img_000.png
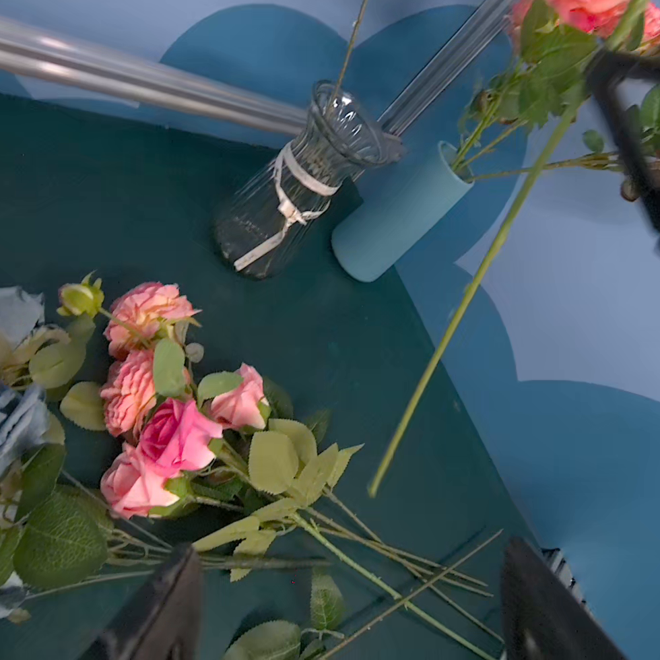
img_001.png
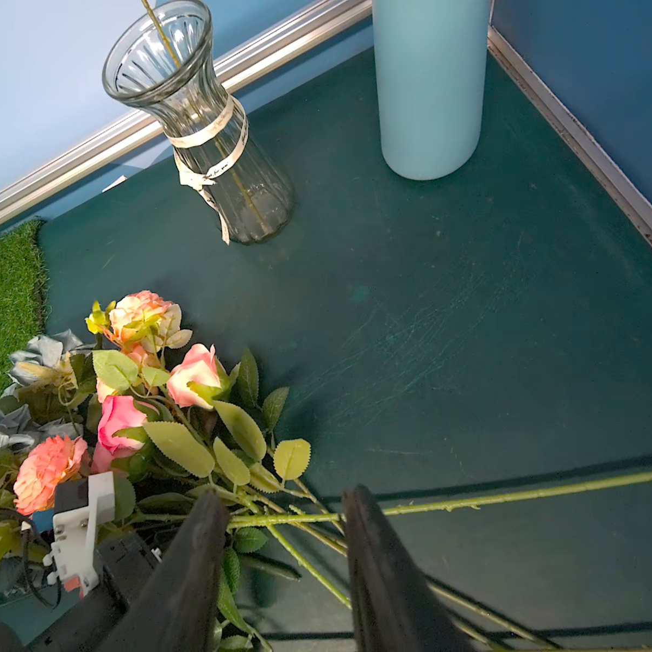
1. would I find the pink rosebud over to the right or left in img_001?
Left
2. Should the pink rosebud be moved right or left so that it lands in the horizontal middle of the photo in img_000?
Right
